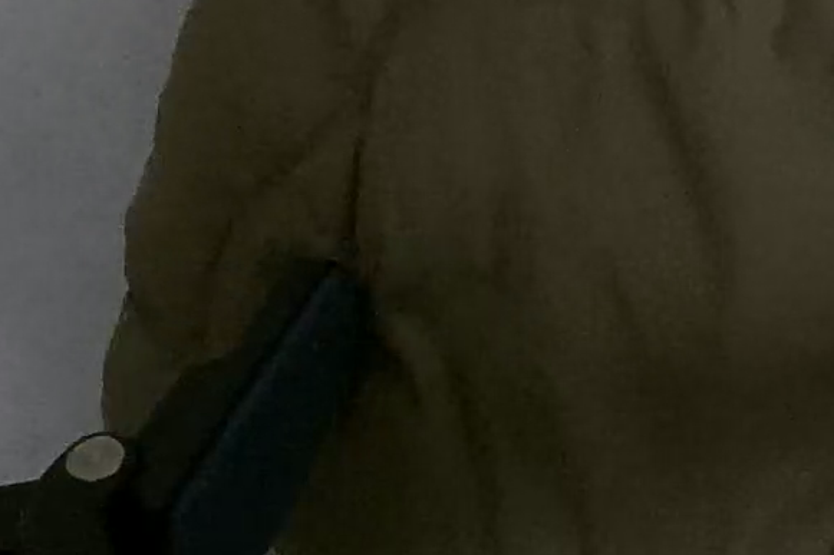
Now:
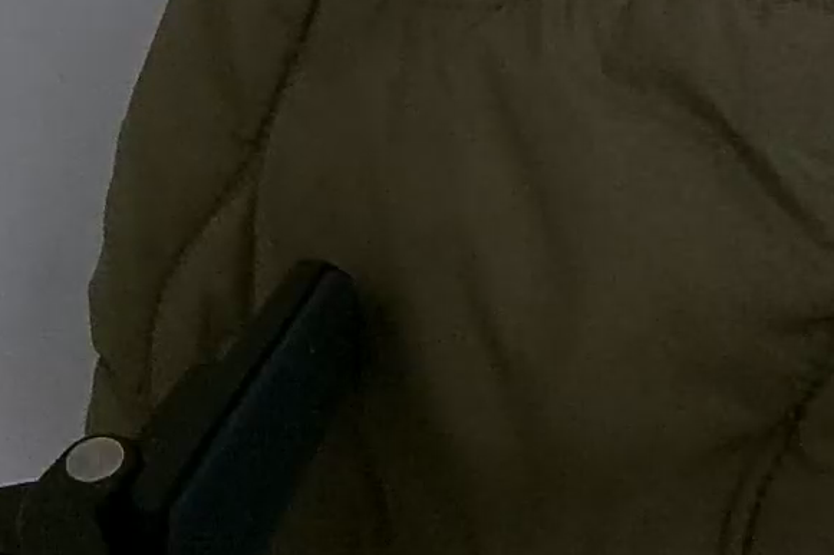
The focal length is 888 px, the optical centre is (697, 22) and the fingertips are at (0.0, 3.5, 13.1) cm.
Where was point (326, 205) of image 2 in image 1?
[444, 161]
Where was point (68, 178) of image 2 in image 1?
[68, 56]
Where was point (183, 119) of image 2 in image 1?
[264, 36]
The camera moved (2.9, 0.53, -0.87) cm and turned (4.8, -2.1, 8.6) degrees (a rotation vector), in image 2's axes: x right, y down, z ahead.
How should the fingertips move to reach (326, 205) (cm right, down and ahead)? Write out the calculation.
Match in image 1: (444, 161)
Lens distortion: too large to triangulate
Estimated depth ≈ 12.4 cm
Right of the camera ≈ -5.6 cm
Down from the camera ≈ 2.8 cm
Offset = (right, down, depth) − fingertips = (-5.6, 2.8, 12.4) − (0.0, 3.5, 13.1) = (-5.6, -0.7, -0.7) cm
Between the fingers? no
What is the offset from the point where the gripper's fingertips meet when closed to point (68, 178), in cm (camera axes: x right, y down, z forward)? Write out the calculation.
Match in image 1: (68, 56)
Lens distortion: too large to triangulate
Estimated depth ≈ 23.3 cm
Right of the camera ≈ -20.5 cm
Down from the camera ≈ 5.1 cm
Offset = (right, down, depth) − fingertips = (-20.5, 5.1, 23.3) − (0.0, 3.5, 13.1) = (-20.5, 1.6, 10.2) cm
Between the fingers? no
